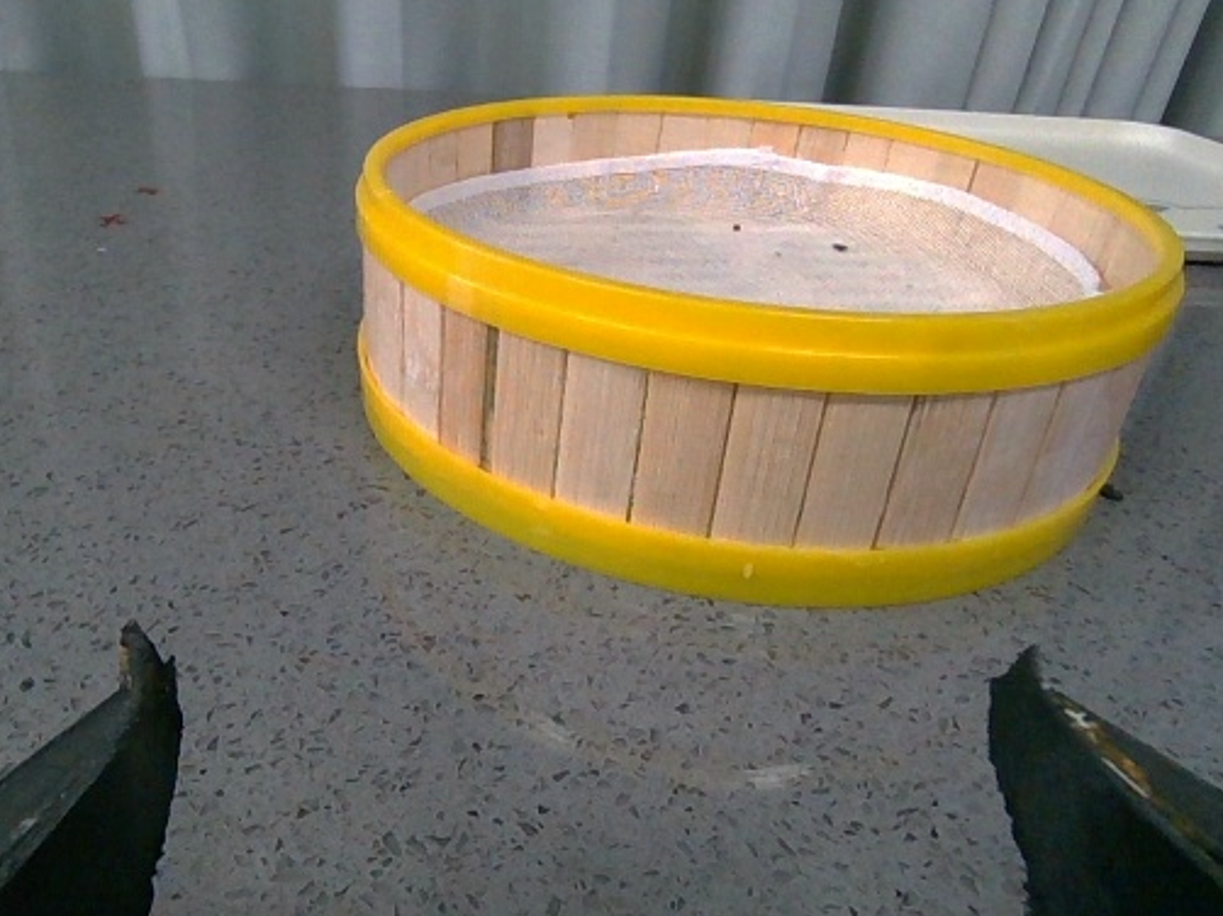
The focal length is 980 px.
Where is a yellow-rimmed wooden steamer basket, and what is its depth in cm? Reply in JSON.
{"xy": [676, 439], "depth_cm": 19.9}
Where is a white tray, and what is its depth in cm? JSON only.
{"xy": [1207, 183], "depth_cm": 58.9}
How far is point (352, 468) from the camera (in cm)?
25.6
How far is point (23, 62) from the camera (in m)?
0.71
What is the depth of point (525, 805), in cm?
16.6
